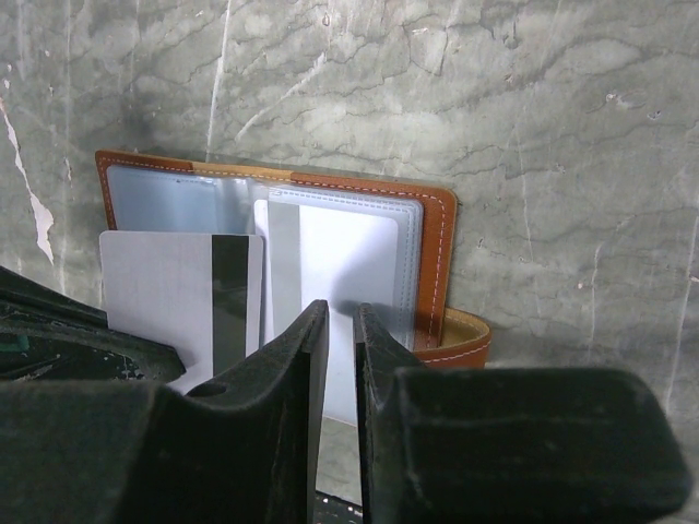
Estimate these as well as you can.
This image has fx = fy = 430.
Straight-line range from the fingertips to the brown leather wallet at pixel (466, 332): 4.1cm.
